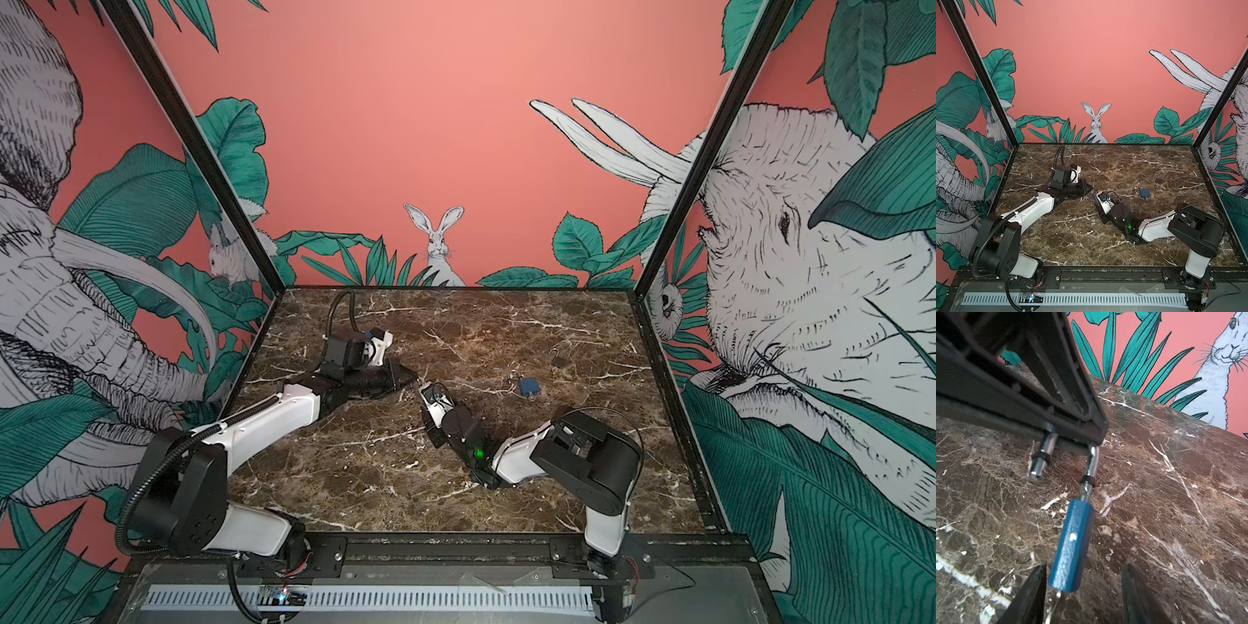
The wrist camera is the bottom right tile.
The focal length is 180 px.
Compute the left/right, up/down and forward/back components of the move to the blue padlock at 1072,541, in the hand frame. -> Left by 0.003 m / up by 0.030 m / back by 0.007 m.
